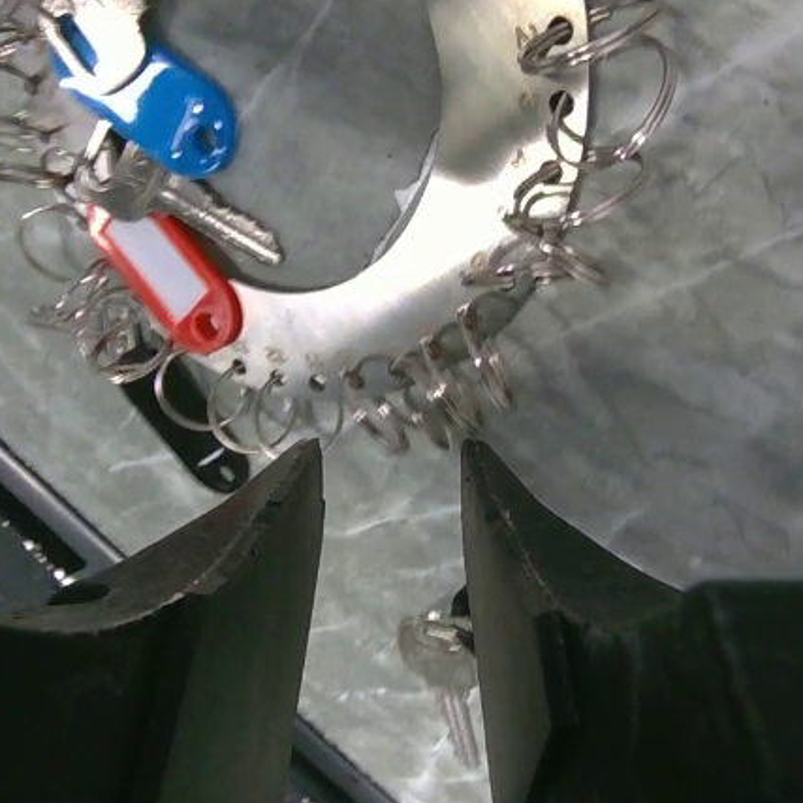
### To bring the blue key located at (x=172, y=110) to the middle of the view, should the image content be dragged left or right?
Right.

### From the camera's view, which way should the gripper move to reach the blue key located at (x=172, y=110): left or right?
Left.

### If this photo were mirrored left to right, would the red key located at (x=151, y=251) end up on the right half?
Yes.

